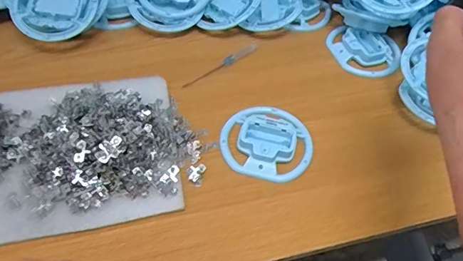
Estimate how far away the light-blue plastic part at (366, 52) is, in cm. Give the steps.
Opposite edges: (325, 42), (400, 58)
Real span across the line of sight ≈ 10.6 cm
Span in the image = sqrt((400 - 325)^2 + (58 - 42)^2) = 77 px
Focal length ≈ 410 px
Distance from the camera = focal length * real span / span in the image = 410 * 10.6 / 77 = 56.4 cm
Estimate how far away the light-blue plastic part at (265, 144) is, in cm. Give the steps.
Opposite edges: (218, 142), (313, 142)
Real span across the line of sight ≈ 10.6 cm
Span in the image = 313 - 218 = 95 px
Distance from the camera = focal length * real span / span in the image = 410 * 10.6 / 95 = 45.7 cm
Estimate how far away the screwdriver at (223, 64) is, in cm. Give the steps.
Opposite edges: (182, 87), (257, 44)
Real span across the line of sight ≈ 11.3 cm
Span in the image = sqrt((257 - 182)^2 + (87 - 44)^2) = 86 px
Distance from the camera = focal length * real span / span in the image = 410 * 11.3 / 86 = 53.9 cm
